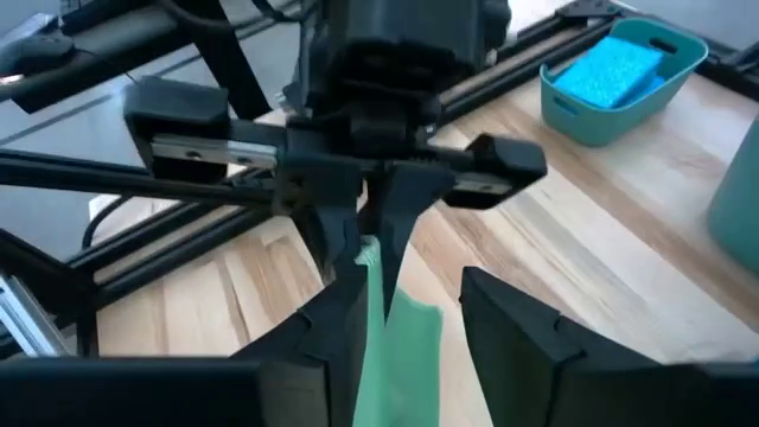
<question>If a hook dragged the blue sponge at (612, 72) horizontally until it reached the nearer side edge of the picture, would it move left or right?</question>
<answer>Right</answer>
<question>The blue sponge never gets reached by a sideways scan starting at the image centre if the scan goes which way, right or left?</question>
<answer>Left</answer>
